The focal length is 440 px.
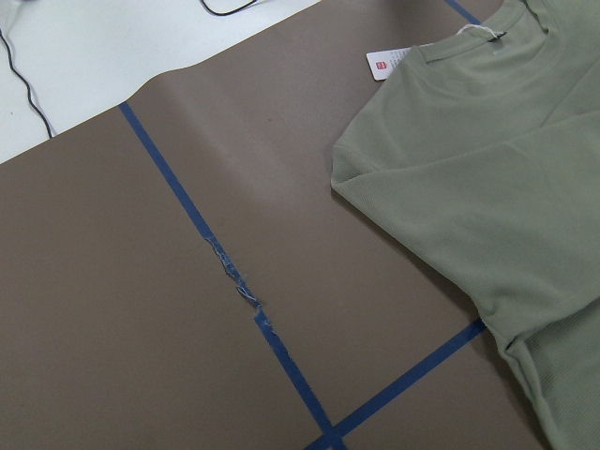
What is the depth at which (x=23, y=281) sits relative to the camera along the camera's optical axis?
0.398m

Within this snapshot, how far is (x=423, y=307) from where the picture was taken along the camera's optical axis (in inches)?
15.17

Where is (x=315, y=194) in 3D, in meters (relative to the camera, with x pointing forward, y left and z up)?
(0.435, -0.015, 0.033)

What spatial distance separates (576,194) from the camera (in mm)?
429

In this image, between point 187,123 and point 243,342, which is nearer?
point 243,342

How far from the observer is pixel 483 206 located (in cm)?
42.6

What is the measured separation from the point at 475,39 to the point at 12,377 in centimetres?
59.3

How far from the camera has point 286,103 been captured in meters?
0.485

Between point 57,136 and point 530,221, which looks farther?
point 57,136

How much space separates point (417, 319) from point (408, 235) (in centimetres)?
7.9

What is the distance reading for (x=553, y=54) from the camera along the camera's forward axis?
0.511m

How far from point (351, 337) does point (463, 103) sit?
0.952ft

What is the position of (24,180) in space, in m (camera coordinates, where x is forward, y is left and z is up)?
(0.444, 0.281, 0.048)

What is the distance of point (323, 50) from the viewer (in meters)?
0.519

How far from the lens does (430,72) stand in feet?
1.645

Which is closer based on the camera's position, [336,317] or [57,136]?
[336,317]

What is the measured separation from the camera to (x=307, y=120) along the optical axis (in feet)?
1.557

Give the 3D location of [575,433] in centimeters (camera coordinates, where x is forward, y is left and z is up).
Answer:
(33.8, -21.5, -16.1)

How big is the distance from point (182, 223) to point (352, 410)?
228 millimetres

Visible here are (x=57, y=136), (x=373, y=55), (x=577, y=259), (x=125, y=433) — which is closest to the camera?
(x=125, y=433)

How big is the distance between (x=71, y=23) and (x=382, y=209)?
60.4 centimetres

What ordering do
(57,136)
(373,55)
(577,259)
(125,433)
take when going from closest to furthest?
(125,433), (577,259), (57,136), (373,55)

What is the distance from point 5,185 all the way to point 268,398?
341mm
